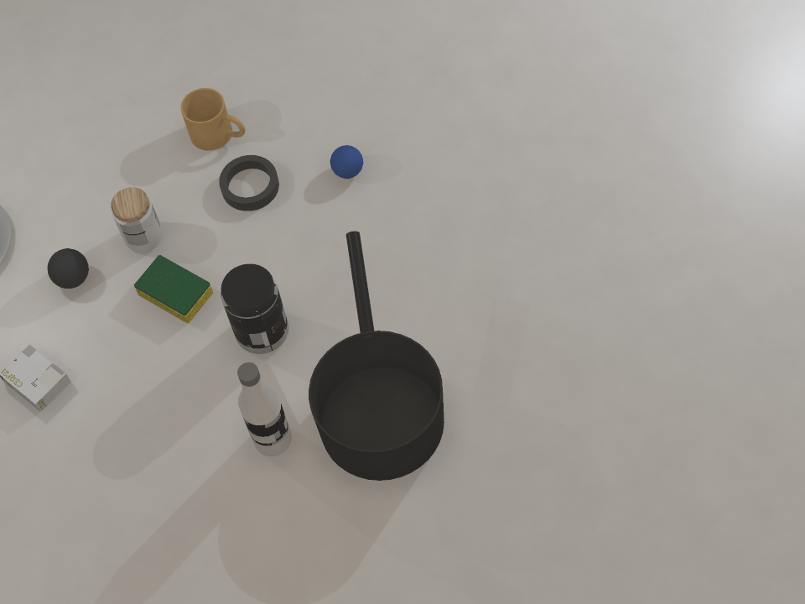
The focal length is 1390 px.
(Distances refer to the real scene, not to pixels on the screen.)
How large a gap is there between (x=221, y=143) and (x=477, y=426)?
0.702 metres

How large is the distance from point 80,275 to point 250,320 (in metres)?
0.340

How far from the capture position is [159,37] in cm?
258.3

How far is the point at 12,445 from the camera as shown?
7.183 ft

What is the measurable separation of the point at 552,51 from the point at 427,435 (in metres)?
0.822

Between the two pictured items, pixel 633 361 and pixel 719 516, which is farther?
pixel 633 361

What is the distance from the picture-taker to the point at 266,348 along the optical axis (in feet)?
7.281

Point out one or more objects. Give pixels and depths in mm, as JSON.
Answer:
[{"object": "bottle", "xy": [262, 412], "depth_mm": 2023}, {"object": "pot", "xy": [376, 394], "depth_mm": 2184}]

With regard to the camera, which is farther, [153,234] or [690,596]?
[153,234]

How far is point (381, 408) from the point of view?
217.1 cm

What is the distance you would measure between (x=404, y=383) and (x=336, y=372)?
0.111m

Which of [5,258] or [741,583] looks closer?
[741,583]

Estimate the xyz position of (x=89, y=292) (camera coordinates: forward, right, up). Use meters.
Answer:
(2.319, -0.522, 0.016)

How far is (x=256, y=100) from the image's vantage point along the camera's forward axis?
8.182 ft

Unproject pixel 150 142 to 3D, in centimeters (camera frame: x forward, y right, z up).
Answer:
(246.4, -44.6, 28.3)

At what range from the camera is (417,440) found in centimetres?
203.2

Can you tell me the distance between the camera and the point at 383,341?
2134 mm

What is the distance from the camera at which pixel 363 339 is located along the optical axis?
2.126 meters
